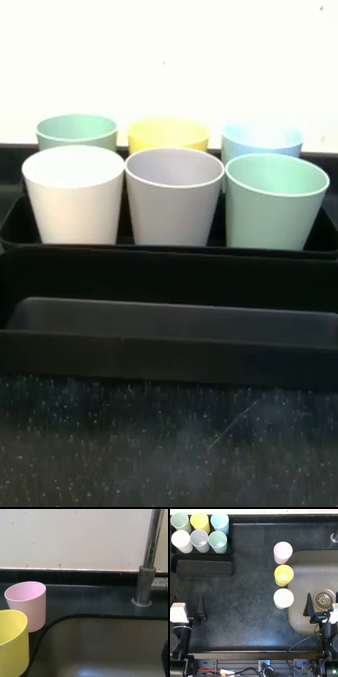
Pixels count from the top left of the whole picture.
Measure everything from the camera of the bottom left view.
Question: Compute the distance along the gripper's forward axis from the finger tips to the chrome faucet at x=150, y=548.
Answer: The chrome faucet at x=150, y=548 is 32.4 centimetres ahead.

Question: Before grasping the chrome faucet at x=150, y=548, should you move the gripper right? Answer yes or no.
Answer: yes

